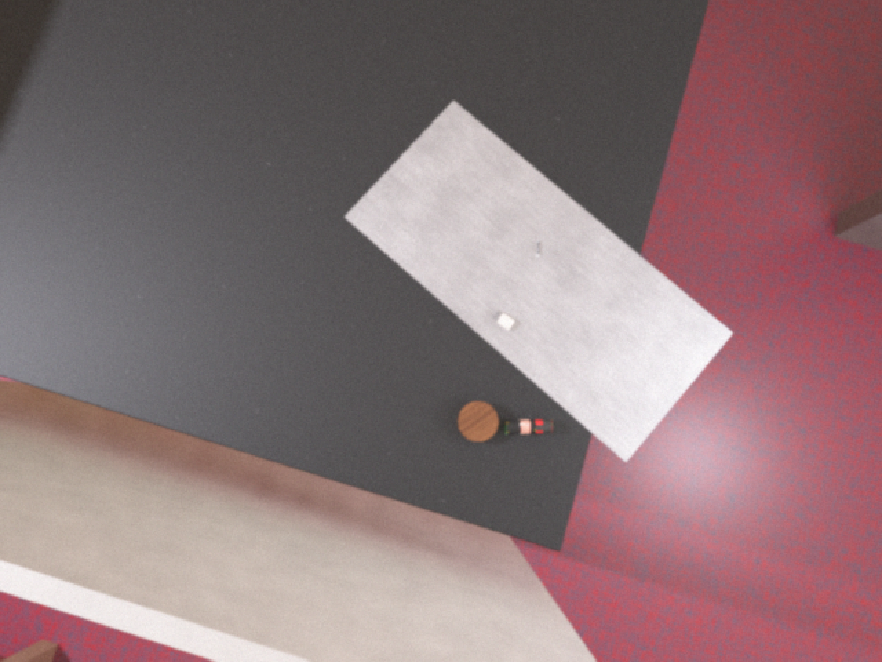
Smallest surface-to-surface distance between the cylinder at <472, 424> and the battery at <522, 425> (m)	0.012
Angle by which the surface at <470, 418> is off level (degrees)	0
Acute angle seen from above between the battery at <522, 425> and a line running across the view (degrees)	1
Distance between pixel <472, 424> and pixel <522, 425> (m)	0.077
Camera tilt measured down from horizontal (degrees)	82
